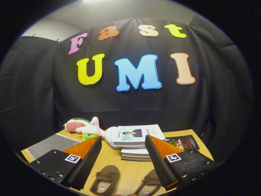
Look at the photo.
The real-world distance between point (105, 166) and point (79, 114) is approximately six hundred seventy-eight millimetres.
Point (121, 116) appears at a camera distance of seven hundred thirty-eight millimetres.
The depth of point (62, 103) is eight hundred fifty-two millimetres.
